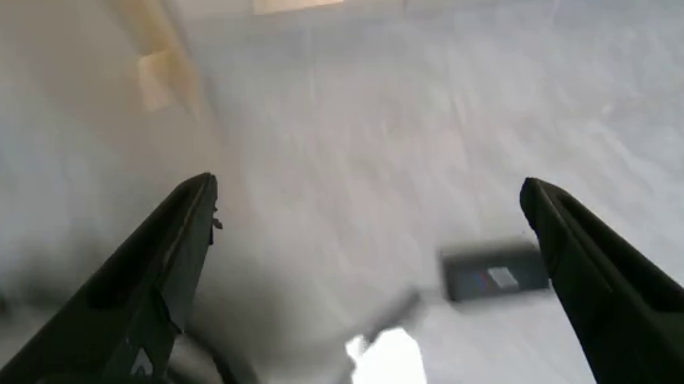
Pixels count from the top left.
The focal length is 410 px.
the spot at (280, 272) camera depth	77.7 cm.
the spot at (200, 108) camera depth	81.9 cm.
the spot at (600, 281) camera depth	9.5 cm.
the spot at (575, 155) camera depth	83.3 cm.
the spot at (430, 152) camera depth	82.8 cm.
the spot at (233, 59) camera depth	83.7 cm.
